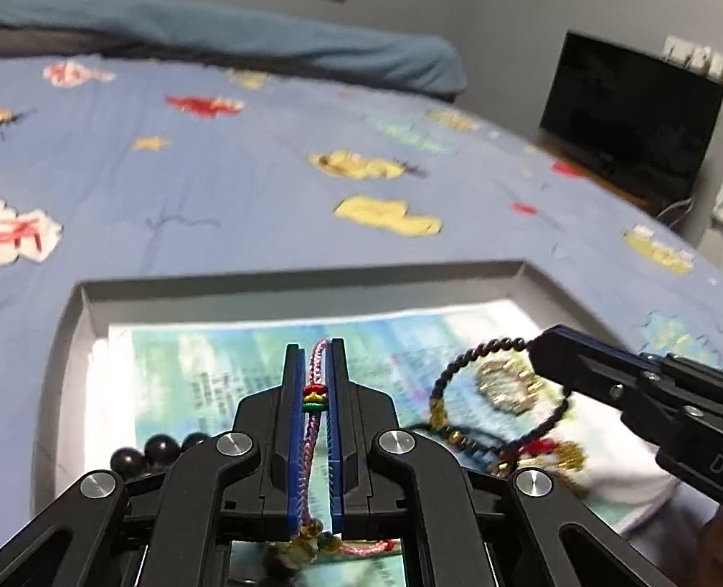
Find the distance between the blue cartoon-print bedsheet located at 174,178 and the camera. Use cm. I'd estimate 37.4 cm.
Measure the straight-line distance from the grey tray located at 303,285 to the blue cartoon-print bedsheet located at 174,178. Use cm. I'd say 21.9 cm.
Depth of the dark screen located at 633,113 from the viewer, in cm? I'd say 125.0 cm.
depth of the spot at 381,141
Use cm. I'd estimate 63.8 cm.
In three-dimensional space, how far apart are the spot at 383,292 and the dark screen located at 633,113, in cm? About 150.2 cm apart.
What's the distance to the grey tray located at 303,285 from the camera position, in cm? Roughly 24.1 cm from the viewpoint.
